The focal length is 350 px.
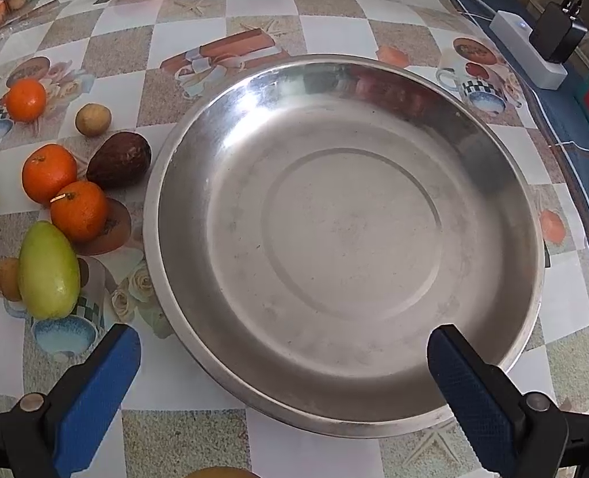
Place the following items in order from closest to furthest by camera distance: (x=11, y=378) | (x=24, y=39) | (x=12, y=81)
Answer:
(x=11, y=378) → (x=12, y=81) → (x=24, y=39)

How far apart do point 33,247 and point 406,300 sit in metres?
0.214

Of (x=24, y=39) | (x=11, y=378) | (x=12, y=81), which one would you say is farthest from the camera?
(x=24, y=39)

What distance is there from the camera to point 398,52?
285 mm

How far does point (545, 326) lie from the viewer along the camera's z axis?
202mm

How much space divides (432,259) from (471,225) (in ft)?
0.140

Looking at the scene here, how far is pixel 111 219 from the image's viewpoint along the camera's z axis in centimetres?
20.3

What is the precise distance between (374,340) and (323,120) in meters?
0.155

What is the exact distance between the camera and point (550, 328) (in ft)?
0.661

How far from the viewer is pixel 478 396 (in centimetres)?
7.4

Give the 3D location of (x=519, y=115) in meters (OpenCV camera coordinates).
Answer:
(0.222, -0.119, 0.280)

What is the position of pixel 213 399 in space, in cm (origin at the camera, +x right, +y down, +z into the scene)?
(-4.2, 8.4, 16.9)

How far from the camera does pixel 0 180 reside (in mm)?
203

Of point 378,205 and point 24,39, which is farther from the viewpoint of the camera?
point 24,39

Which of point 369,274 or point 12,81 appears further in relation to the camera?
point 12,81

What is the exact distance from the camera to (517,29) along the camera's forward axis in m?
0.317

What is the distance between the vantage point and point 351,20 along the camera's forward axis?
0.958 ft

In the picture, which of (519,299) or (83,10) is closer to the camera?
(519,299)

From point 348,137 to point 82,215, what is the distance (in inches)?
7.21

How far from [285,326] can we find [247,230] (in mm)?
61

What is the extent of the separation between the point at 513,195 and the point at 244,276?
0.610 feet

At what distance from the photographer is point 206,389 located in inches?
6.72

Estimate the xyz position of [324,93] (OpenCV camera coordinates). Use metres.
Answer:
(0.022, -0.106, 0.242)
